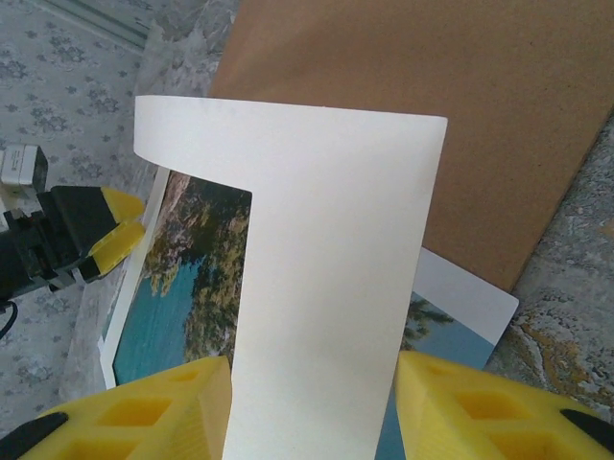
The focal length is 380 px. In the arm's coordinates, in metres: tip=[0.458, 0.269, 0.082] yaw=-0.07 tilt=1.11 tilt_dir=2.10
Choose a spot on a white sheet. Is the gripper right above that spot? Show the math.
White sheet: pixel (340, 181)
Spot straight below the gripper: (328, 372)
Offset right in the picture ≈ 0.020 m
Offset up in the picture ≈ 0.043 m
Picture right, in the arm's axes = (cos(yaw), sin(yaw)) = (cos(-0.07), sin(-0.07)) = (0.998, -0.070)
Picture up, in the arm's axes = (-sin(yaw), cos(yaw)) = (0.070, 0.998)
Move = offset right × picture right + offset up × picture up = 0.020 × (0.998, -0.070) + 0.043 × (0.070, 0.998) = (0.023, 0.042) m
Goal = tip + move = (0.458, 0.269) + (0.023, 0.042) = (0.481, 0.311) m
Length of the move = √(0.023² + 0.042²) = 0.048 m
Lined up (within 0.02 m)? 0.048 ≥ 0.02, so no
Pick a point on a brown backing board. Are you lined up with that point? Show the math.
Brown backing board: pixel (516, 71)
Spot straight below the gripper: (328, 372)
Offset right in the picture ≈ 0.049 m
Offset up in the picture ≈ 0.096 m
Picture right, in the arm's axes = (cos(yaw), sin(yaw)) = (cos(-0.07), sin(-0.07)) = (0.998, -0.070)
Picture up, in the arm's axes = (-sin(yaw), cos(yaw)) = (0.070, 0.998)
Move = offset right × picture right + offset up × picture up = 0.049 × (0.998, -0.070) + 0.096 × (0.070, 0.998) = (0.056, 0.092) m
Goal = tip + move = (0.458, 0.269) + (0.056, 0.092) = (0.514, 0.361) m
Length of the move = √(0.056² + 0.092²) = 0.108 m
Lined up (within 0.02 m)? 0.108 ≥ 0.02, so no
